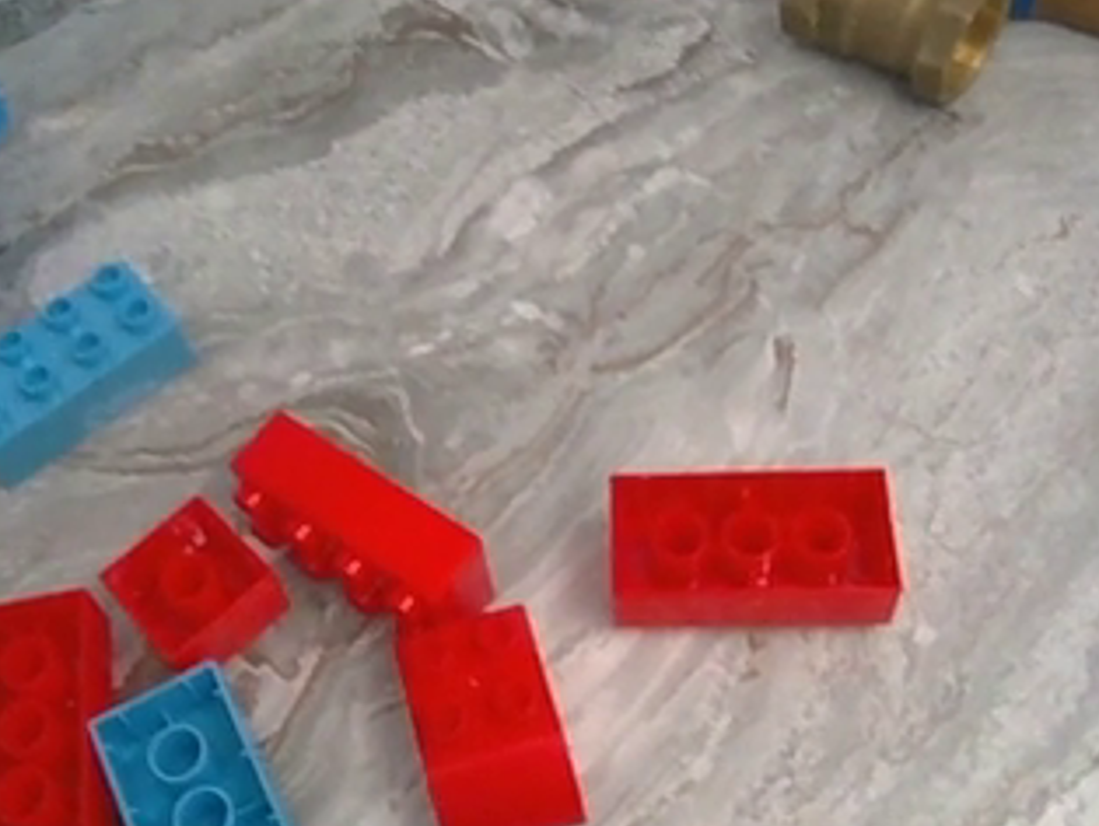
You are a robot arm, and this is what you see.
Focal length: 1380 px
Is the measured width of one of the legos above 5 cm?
no
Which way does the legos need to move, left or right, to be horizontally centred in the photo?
left
